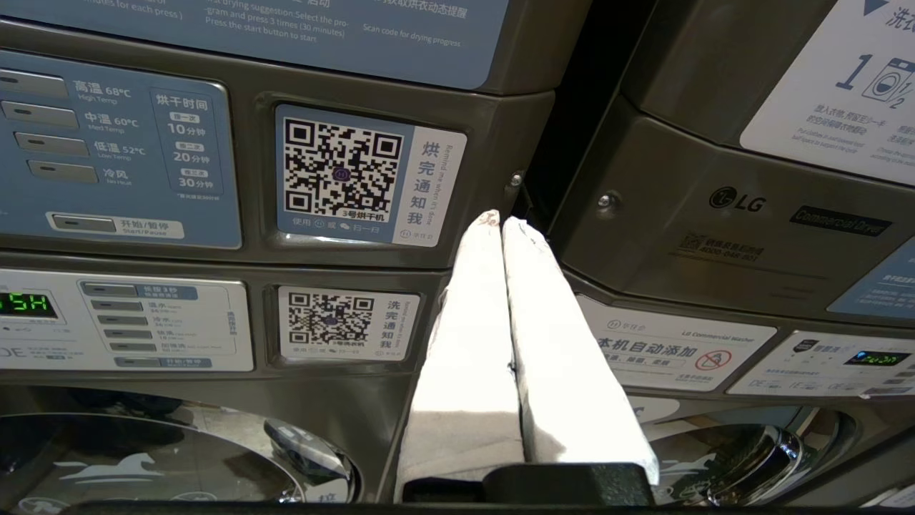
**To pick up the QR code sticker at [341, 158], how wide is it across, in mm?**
around 61 mm

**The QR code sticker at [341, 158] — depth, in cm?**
around 25.6 cm

